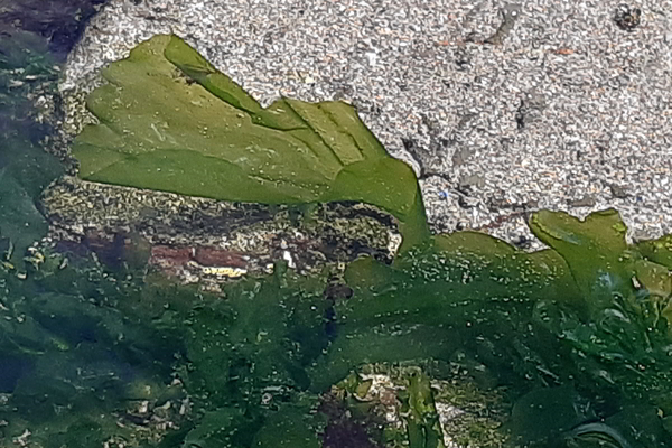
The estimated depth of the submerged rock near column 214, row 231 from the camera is 42.6 centimeters.
